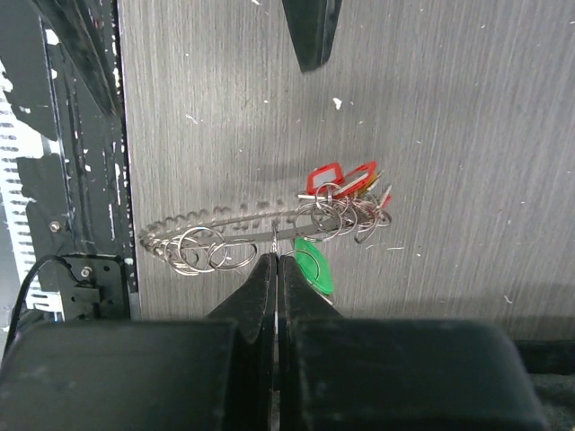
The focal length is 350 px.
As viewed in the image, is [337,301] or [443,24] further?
[337,301]

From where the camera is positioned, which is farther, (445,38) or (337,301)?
(337,301)

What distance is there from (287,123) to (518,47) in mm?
202

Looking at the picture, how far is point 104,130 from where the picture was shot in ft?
1.065

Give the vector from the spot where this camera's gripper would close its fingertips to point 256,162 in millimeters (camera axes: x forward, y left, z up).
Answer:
(181, 22, 71)

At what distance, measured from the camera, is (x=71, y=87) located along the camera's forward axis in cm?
31.3

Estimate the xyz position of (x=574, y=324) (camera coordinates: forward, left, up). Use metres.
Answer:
(0.377, -0.315, -0.113)

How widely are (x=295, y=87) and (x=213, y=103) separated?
0.074m

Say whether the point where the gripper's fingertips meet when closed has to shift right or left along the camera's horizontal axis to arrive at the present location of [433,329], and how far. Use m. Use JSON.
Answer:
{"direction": "right", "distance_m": 0.017}

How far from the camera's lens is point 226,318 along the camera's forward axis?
0.263 feet

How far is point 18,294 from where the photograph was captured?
385 millimetres

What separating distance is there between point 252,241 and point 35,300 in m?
0.258

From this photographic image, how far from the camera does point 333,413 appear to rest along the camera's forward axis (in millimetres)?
29

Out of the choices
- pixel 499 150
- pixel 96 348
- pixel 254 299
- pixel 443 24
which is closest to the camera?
pixel 96 348

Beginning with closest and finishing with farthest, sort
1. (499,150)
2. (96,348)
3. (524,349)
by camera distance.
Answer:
(96,348) → (499,150) → (524,349)

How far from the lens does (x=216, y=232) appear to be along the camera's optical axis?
0.349 metres

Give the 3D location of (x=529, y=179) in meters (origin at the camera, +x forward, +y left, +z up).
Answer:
(0.327, -0.231, 0.038)

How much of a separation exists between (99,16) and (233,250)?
23.7 cm

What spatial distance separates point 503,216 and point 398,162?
119 millimetres

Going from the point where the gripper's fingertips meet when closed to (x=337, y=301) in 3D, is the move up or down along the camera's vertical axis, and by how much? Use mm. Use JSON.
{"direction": "down", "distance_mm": 69}

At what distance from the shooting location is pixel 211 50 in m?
0.299

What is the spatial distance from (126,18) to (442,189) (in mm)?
318

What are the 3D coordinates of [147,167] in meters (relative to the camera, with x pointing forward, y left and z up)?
(0.335, 0.128, 0.050)

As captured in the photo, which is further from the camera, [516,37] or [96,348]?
[516,37]

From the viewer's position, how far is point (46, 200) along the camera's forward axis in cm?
34.7

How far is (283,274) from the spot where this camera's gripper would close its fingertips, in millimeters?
32

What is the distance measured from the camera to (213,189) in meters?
0.340
